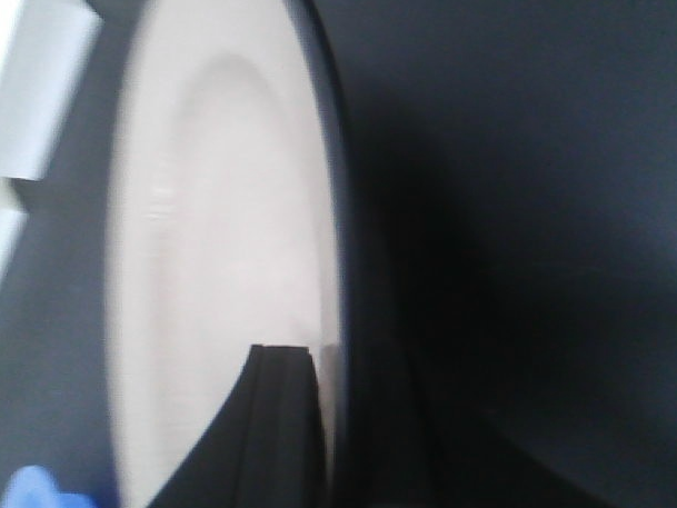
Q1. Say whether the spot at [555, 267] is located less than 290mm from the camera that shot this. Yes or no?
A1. Yes.

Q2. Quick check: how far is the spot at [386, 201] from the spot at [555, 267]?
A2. Estimated: 65mm.

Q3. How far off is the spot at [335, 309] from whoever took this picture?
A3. I'd estimate 100mm.

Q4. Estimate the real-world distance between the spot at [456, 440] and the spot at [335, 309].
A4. 33mm

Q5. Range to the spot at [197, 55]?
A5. That's 173mm.

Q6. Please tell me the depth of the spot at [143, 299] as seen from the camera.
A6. It's roughly 234mm from the lens.

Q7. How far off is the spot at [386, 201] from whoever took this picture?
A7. It's 205mm away.

